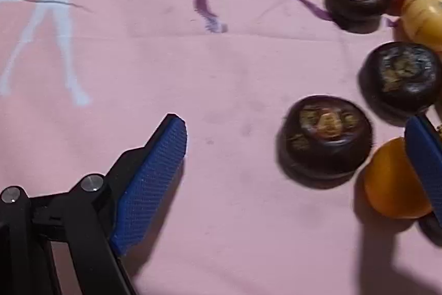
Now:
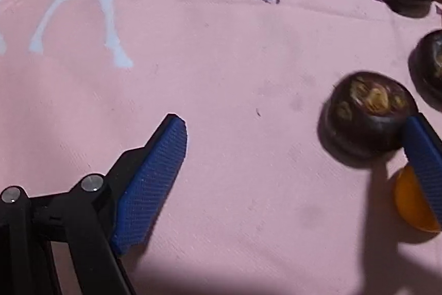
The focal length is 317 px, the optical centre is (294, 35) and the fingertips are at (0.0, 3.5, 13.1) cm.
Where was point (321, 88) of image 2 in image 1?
[270, 113]
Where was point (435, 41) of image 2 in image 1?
[382, 56]
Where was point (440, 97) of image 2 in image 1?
[392, 111]
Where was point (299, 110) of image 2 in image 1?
[249, 136]
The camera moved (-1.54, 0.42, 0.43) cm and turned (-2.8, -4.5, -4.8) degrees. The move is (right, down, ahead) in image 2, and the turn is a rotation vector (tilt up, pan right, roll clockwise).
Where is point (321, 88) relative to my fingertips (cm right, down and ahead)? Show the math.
Match in image 1: (270, 113)
Lens distortion: small
Corrected for the turn = (270, 113) rotated by (2.8, 4.5, 4.8) degrees = (289, 95)
Disparity in x = 289 − 321 = -32 px
Pixels from centre = 289 − 294 = -5 px
Depth = (focal length × move right − pixels from centre × move ahead) ÷ disparity = (317 × (-1.54) − (-5) × 0.43) ÷ (-32) = (-488.18 − (-2.15)) ÷ (-32) = -486.03 ÷ (-32) = 15.2 cm
Right of the camera = (x − centre x) × depth ÷ focal length = (321 − 294) × 15.2 ÷ 317 = 1.3 cm
Down from the camera = (y − centre y) × depth ÷ focal length = (88 − 35) × 15.2 ÷ 317 = 2.5 cm
From the fingertips = (right, down, depth) − fingertips = (1.3, 2.5, 15.2) − (0.0, 3.5, 13.1) = (1.3, -1.0, 2.1) cm
Between the fingers? no
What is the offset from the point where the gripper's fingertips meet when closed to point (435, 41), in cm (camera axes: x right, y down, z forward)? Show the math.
Match in image 1: (382, 56)
Lens distortion: too large to triangulate
Depth by eye ≈ 15.3 cm
Right of the camera ≈ 7.3 cm
Down from the camera ≈ 0.3 cm
From the fingertips = (right, down, depth) − fingertips = (7.3, 0.3, 15.3) − (0.0, 3.5, 13.1) = (7.3, -3.2, 2.2) cm
Between the fingers? no
